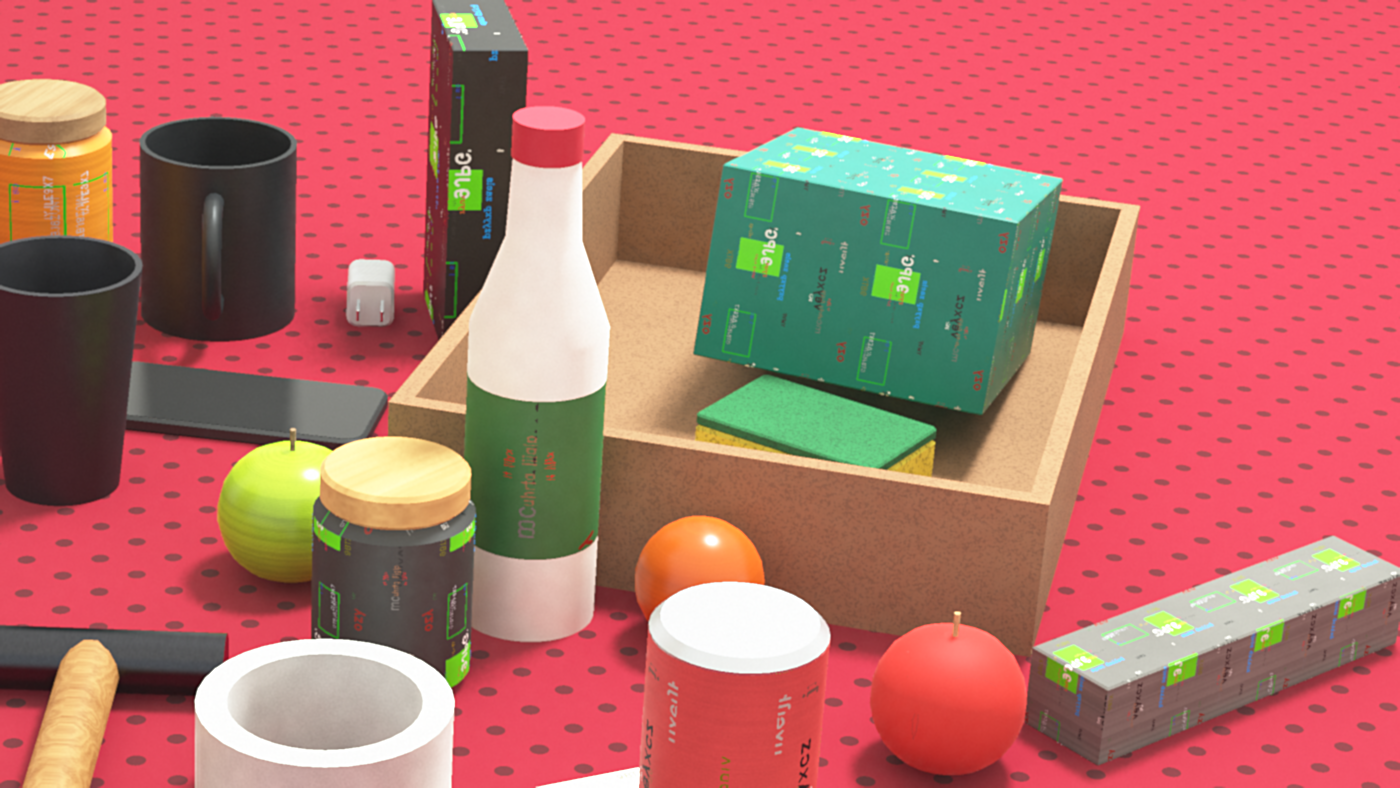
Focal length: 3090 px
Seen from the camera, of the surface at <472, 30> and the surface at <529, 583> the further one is the surface at <472, 30>.
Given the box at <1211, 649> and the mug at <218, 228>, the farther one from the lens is the mug.
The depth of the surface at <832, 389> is 1.62 metres.
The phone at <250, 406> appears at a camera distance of 1.54 metres.
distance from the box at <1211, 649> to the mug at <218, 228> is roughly 0.57 metres
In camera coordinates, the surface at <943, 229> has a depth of 1.51 metres.
